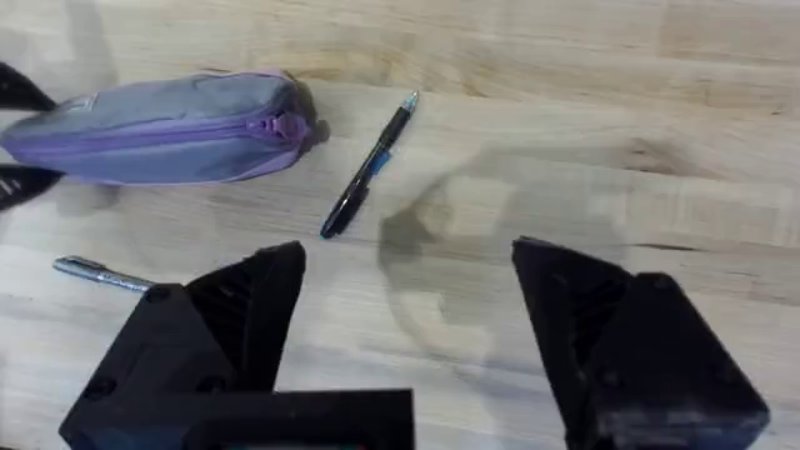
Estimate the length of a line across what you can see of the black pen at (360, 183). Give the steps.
True span ≈ 14.4 cm
Endpoints: (327, 238), (417, 91)
Span in pixels = sqrt((417 - 327)^2 + (238 - 91)^2) = 172 px
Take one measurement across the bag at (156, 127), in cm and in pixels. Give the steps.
True span ≈ 7.3 cm
Endpoints: (154, 82), (159, 182)
Span in pixels = sqrt((159 - 154)^2 + (182 - 82)^2) = 100 px
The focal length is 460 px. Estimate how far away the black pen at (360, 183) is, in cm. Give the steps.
Distance = focal length * true span / span in pixels = 460 * 14.4 / 172 = 38.5 cm
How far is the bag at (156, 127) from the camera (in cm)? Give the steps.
Distance = focal length * true span / span in pixels = 460 * 7.3 / 100 = 33.6 cm
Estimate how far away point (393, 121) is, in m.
0.377
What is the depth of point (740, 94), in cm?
35.5
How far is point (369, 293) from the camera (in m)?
0.395
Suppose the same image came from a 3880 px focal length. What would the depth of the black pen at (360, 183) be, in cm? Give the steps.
Distance = focal length * true span / span in pixels = 3880 * 14.4 / 172 = 324.8 cm
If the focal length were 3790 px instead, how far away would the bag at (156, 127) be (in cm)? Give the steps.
Distance = focal length * true span / span in pixels = 3790 * 7.3 / 100 = 276.7 cm
